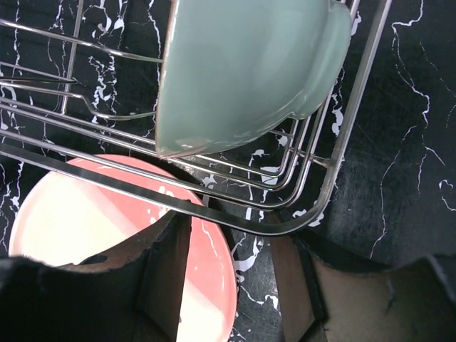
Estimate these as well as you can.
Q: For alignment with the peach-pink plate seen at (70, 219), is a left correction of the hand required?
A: Yes
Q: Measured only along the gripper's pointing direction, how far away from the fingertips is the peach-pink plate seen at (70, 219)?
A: 1.8 inches from the fingertips.
